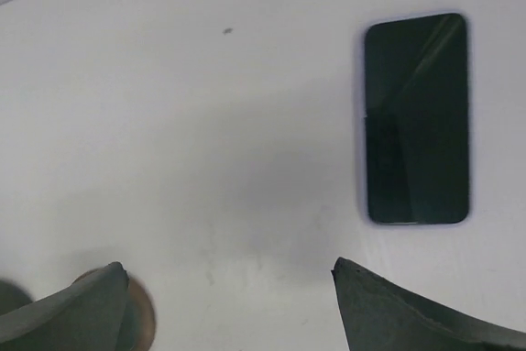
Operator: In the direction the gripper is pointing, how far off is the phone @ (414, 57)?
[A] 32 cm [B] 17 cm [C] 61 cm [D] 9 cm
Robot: B
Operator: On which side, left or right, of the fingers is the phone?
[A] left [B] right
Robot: B
